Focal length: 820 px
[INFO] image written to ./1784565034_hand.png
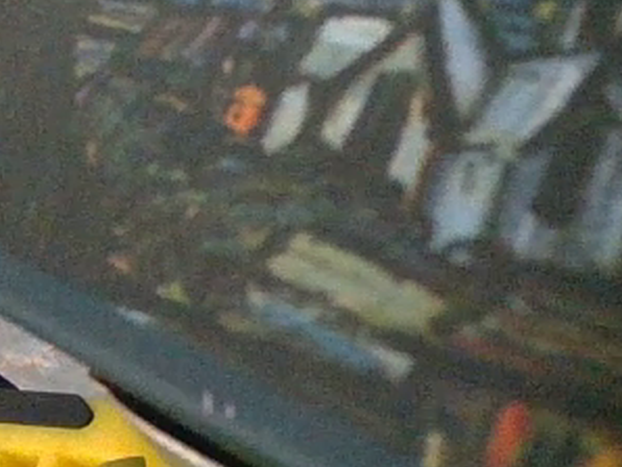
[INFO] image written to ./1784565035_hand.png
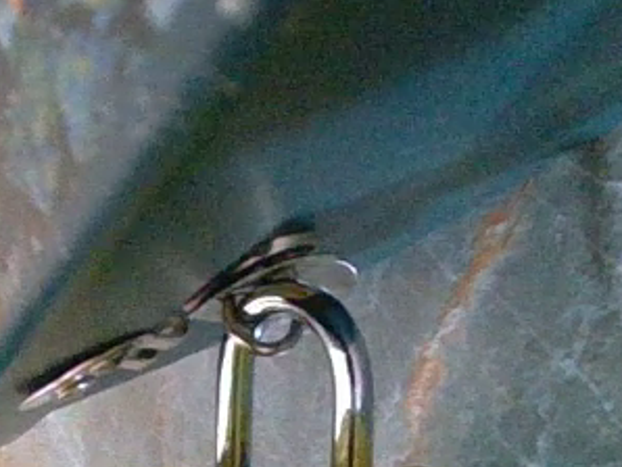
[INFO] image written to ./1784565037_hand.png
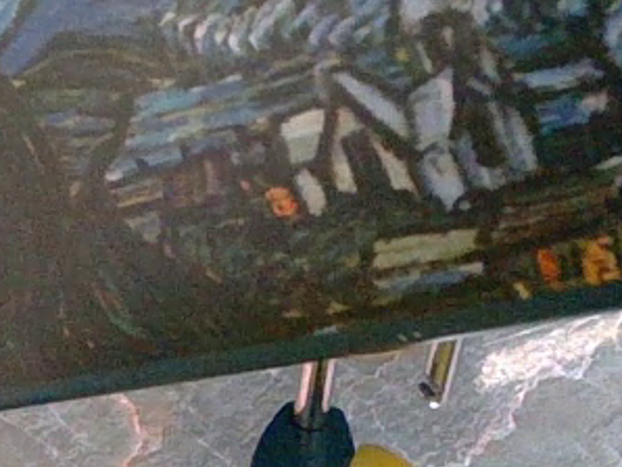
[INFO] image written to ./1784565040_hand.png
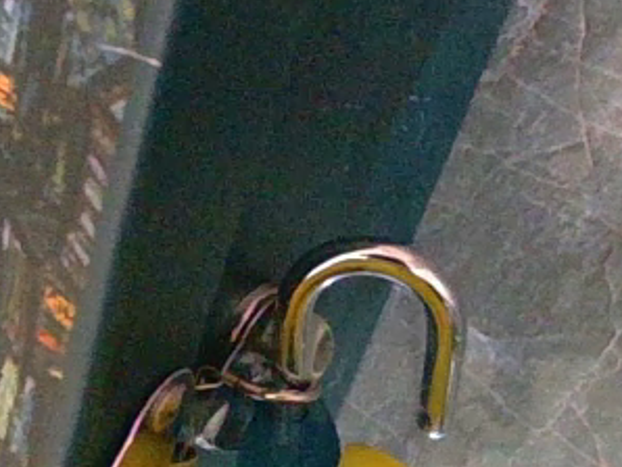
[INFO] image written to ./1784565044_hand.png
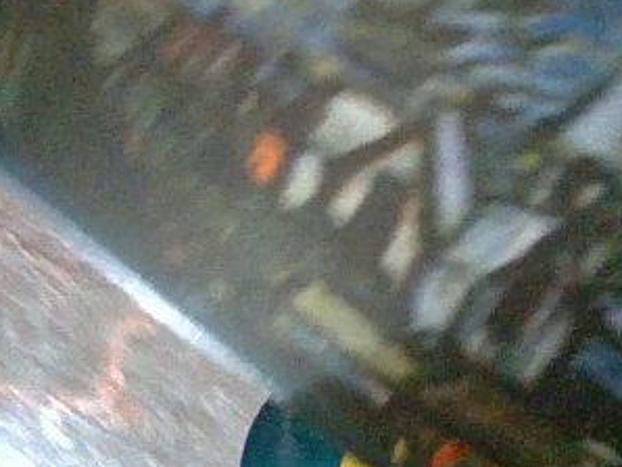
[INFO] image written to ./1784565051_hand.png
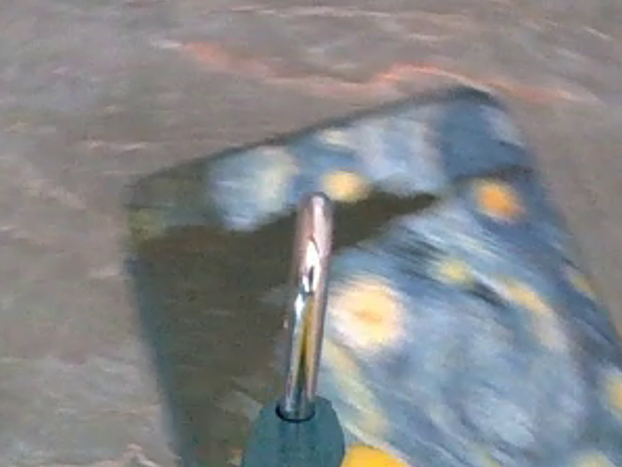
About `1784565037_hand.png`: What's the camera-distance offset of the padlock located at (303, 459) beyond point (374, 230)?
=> 0.03 m
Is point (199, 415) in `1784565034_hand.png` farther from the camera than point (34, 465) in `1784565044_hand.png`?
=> no
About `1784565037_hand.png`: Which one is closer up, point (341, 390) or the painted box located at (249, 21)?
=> the painted box located at (249, 21)
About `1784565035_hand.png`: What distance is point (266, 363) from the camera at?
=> 0.19 m
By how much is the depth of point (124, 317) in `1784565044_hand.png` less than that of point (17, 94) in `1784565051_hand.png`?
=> 0.17 m
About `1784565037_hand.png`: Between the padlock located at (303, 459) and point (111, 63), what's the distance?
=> 0.05 m
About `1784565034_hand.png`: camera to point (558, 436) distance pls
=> 0.06 m
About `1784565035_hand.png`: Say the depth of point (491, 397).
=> 0.13 m
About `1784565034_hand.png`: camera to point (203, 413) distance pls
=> 0.07 m
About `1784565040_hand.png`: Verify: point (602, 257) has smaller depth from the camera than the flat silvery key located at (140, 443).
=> no
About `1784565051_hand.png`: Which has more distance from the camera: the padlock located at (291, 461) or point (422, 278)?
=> point (422, 278)
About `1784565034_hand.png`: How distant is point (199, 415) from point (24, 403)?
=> 0.08 m
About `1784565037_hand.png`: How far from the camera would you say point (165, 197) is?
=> 0.07 m
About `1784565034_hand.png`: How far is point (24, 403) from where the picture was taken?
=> 0.13 m
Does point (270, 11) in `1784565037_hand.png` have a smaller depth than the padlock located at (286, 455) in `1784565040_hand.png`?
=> yes
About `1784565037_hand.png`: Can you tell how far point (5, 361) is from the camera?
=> 0.08 m
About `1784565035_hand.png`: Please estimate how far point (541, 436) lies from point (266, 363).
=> 0.08 m
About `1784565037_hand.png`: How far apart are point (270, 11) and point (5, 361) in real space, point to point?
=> 0.05 m
